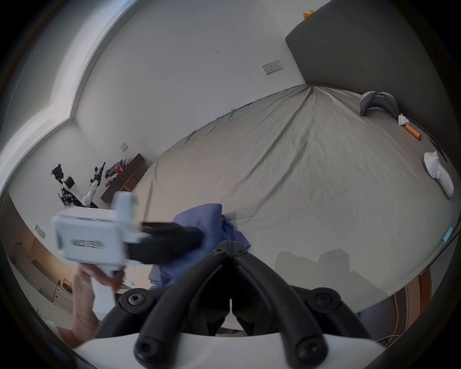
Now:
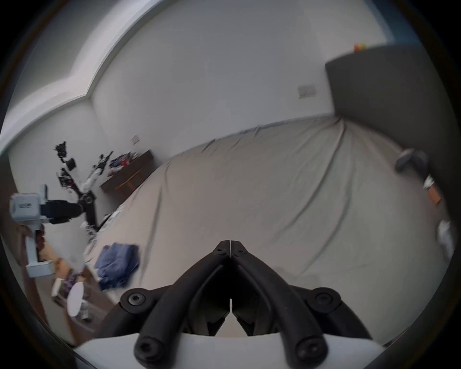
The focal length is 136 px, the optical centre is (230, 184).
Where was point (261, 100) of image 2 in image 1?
[231, 85]
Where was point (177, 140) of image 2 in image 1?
[162, 138]
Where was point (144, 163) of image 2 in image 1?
[137, 166]
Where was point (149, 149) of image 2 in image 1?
[139, 153]
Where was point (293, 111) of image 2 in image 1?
[263, 89]
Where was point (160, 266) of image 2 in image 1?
hidden
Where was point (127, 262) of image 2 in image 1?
hidden
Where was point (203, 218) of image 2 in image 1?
[181, 193]
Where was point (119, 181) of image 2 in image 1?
[116, 188]
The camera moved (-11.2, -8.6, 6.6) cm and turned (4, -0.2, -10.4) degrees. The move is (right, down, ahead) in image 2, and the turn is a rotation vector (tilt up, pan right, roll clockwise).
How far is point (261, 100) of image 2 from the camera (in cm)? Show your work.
Same point in image 1: (231, 85)
Lens distortion: too large to triangulate
Depth by eye ≈ 109.4 cm
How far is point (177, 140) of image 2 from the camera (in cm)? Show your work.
Same point in image 1: (162, 138)
Lens distortion: too large to triangulate
Depth by eye ≈ 151.6 cm
